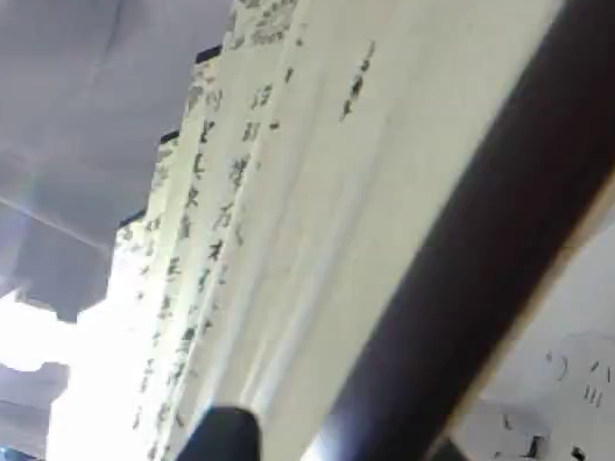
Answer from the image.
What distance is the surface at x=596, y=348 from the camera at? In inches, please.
Somewhere near 22 in.
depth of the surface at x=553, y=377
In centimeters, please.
Estimated at 60 cm.
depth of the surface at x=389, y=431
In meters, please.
Looks like 0.09 m.
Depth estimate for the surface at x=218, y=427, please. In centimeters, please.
About 11 cm from the camera.
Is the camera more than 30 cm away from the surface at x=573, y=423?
Yep
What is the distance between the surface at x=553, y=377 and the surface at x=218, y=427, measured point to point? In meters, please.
0.52 m
